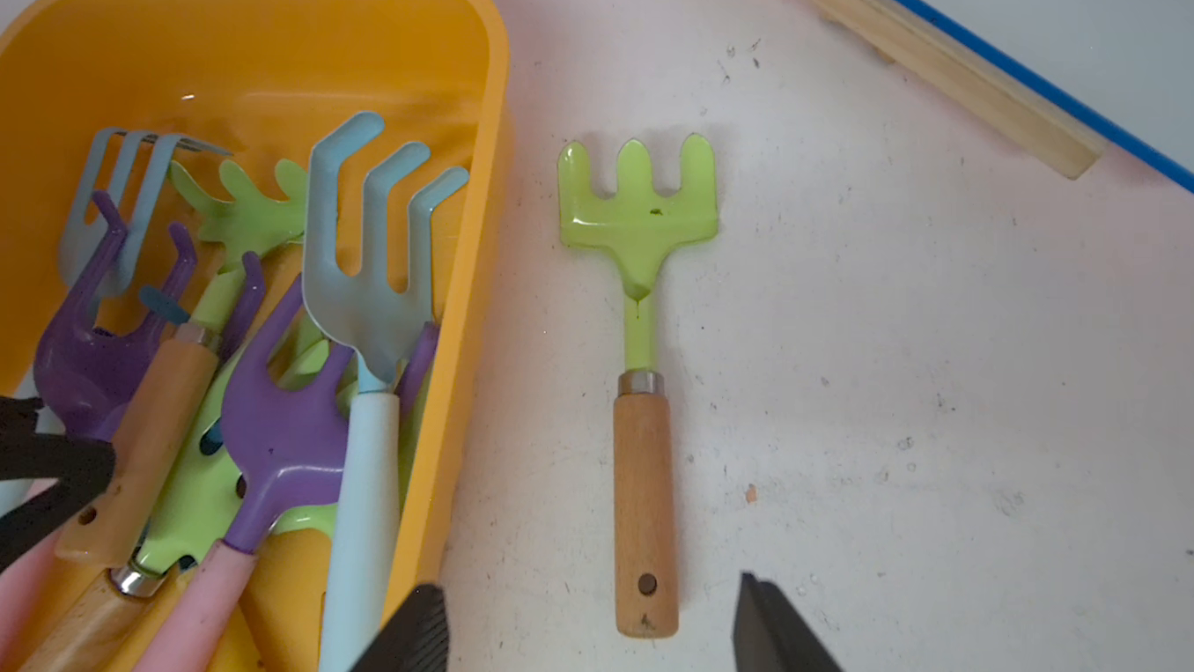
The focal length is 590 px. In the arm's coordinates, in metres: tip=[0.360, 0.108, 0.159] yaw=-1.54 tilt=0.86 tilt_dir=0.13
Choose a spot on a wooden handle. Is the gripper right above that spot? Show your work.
Wooden handle: at (647, 567)
Spot straight below the gripper: (642, 576)
Gap right in the image ≈ 0.002 m
Gap up in the image ≈ 0.003 m
Image right, in the arm's axes = (cos(yaw), sin(yaw)) = (cos(-1.54), sin(-1.54)) = (0.031, -1.000)
Image up, in the arm's axes = (-sin(yaw), cos(yaw)) = (1.000, 0.031)
Move = gap right × image right + gap up × image up = 0.002 × (0.031, -1.000) + 0.003 × (1.000, 0.031) = (0.003, -0.002) m
Goal = tip + move = (0.360, 0.108) + (0.003, -0.002) = (0.363, 0.106) m
Length of the move = √(0.003² + (-0.002)²) = 0.004 m
Lined up (within 0.02 m)? 0.004 < 0.02, so yes
